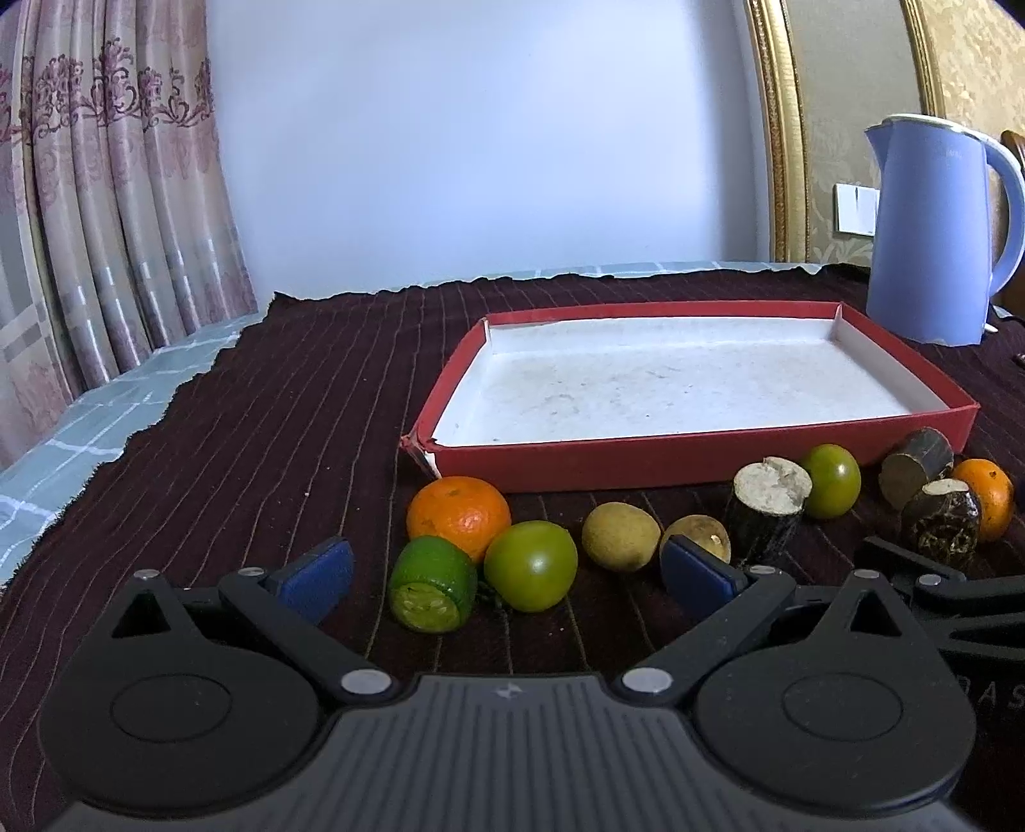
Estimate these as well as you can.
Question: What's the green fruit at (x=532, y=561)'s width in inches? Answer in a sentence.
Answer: From the image, the width of the green fruit at (x=532, y=561) is estimated at 1.3in.

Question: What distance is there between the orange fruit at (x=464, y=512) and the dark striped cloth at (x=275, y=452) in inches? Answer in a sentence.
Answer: In the real scene, the orange fruit at (x=464, y=512) and the dark striped cloth at (x=275, y=452) are separated by 7.1in, point to point.

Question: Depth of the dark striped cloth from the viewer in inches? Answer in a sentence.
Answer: The dark striped cloth has a depth from the camera of 11.7in.

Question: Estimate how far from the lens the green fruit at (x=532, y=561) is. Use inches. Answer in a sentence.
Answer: From the viewpoint of this photo, the green fruit at (x=532, y=561) is 6.3in away.

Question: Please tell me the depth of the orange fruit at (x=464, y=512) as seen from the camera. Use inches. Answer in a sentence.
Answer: The camera sees the orange fruit at (x=464, y=512) at a depth of 7.3in.

